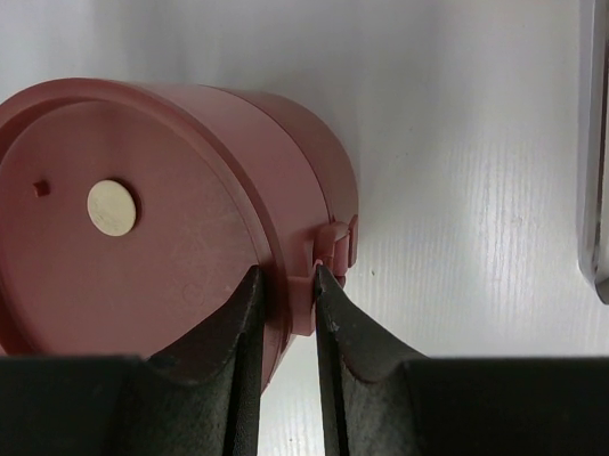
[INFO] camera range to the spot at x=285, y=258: 14 centimetres
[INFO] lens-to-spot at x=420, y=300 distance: 30 centimetres
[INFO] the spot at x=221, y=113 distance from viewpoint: 15 centimetres
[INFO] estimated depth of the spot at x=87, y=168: 16 centimetres
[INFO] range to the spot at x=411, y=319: 31 centimetres
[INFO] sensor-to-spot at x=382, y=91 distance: 27 centimetres
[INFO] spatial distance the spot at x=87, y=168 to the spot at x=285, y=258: 8 centimetres
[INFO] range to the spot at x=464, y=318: 30 centimetres
